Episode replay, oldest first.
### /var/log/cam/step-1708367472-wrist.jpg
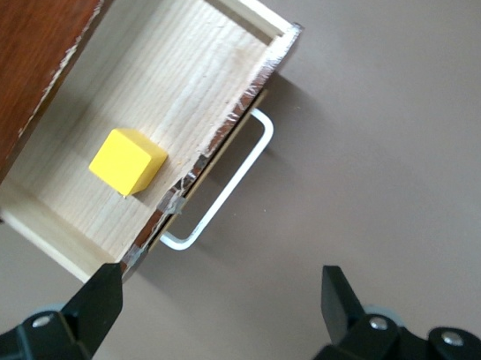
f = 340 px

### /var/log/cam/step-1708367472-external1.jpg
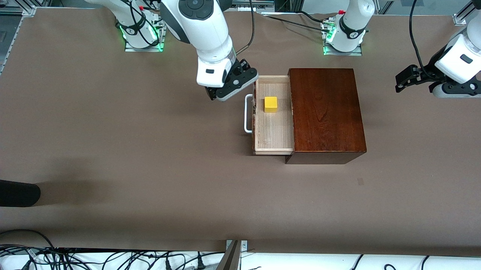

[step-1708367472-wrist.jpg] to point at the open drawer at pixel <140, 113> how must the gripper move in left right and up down 105 mm to the left, 74 mm up.
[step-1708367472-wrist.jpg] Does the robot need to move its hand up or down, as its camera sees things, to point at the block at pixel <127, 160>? Up.
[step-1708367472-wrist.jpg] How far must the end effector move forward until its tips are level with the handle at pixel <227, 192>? 178 mm.
